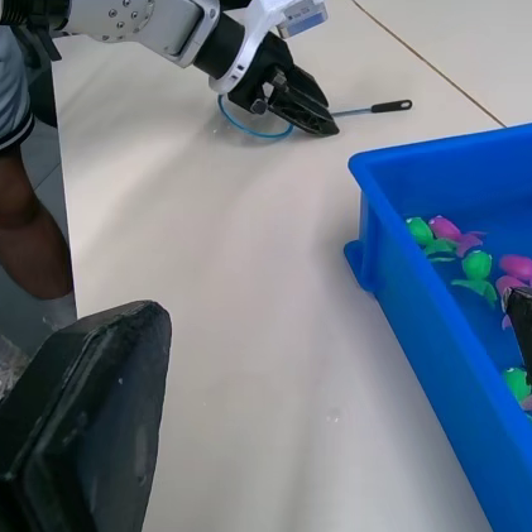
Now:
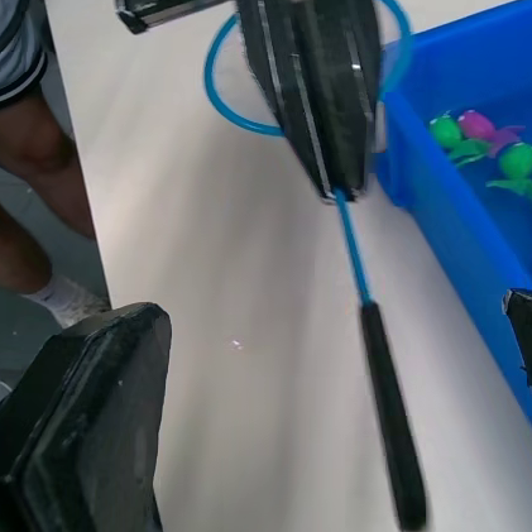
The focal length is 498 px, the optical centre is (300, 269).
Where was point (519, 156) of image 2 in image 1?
[479, 261]
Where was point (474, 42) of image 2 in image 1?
[444, 160]
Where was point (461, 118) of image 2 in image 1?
[432, 221]
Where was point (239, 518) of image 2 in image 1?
out of view
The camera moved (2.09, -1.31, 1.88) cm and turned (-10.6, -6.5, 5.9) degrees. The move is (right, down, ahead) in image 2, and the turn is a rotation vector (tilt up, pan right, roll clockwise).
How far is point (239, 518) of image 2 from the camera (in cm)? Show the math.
Match in image 1: out of view, so can't triangulate
Depth ≈ 22.1 cm
